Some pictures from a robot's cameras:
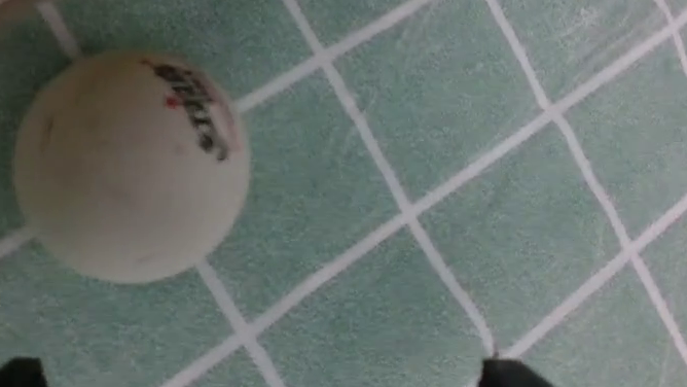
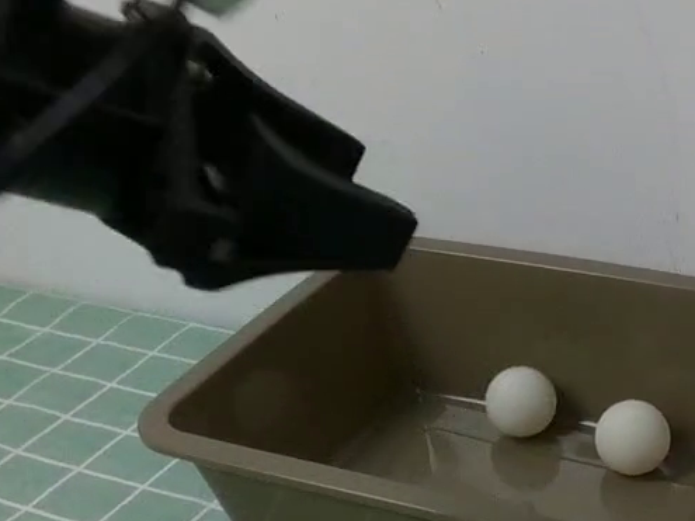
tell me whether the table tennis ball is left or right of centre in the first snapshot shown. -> left
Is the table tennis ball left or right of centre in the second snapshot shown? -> right
